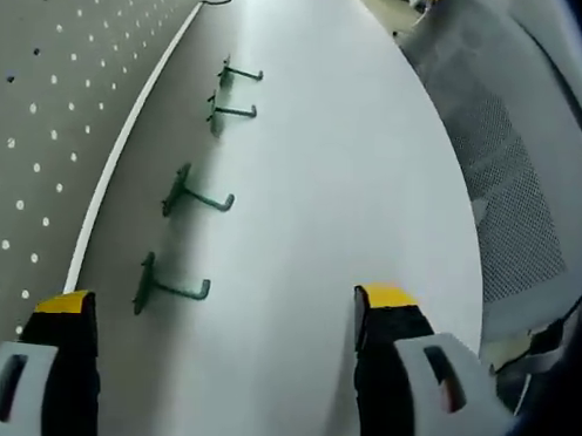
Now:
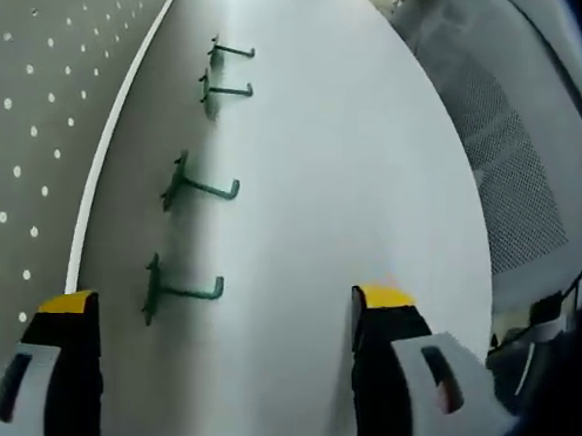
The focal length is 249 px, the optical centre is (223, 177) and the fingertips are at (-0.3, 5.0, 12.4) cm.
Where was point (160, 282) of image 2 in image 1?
[152, 278]
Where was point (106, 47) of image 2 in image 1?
[124, 63]
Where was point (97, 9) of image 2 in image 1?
[118, 28]
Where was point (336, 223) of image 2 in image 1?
[324, 239]
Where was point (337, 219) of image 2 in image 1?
[325, 236]
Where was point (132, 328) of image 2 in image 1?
[121, 316]
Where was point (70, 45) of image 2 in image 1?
[91, 59]
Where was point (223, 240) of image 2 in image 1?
[214, 247]
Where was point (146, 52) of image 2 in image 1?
[161, 71]
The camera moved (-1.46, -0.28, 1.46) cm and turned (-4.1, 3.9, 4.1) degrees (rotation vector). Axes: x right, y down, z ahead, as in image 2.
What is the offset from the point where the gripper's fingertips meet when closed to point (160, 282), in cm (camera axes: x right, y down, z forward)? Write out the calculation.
Match in image 1: (152, 278)
Lens distortion: small
With the camera's turn undone = (152, 278) rotated by (4.1, -3.9, -4.1) degrees = (142, 265)
Parallax in x = 142 − 160 = -18 px
Pixels from centre = 142 − 223 = -81 px
Depth = (focal length × move right − pixels from centre × move ahead) ÷ parallax = (249 × (-1.46) − (-81) × 1.46) ÷ (-18) = (-363.54 − (-118.26)) ÷ (-18) = -245.28 ÷ (-18) = 13.6 cm
Right of the camera ≈ -3.8 cm
Down from the camera ≈ 6.4 cm
From the fingertips = (right, down, depth) − fingertips = (-3.8, 6.4, 13.6) − (-0.3, 5.0, 12.4) = (-3.5, 1.4, 1.2) cm
Between the fingers? maybe
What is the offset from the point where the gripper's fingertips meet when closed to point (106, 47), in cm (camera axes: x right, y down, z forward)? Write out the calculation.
Match in image 1: (124, 63)
Lens distortion: too large to triangulate
Depth by eye ≈ 17.5 cm
Right of the camera ≈ -10.1 cm
Down from the camera ≈ -11.1 cm
From the fingertips = (right, down, depth) − fingertips = (-10.1, -11.1, 17.5) − (-0.3, 5.0, 12.4) = (-9.8, -16.1, 5.1) cm
Between the fingers? no
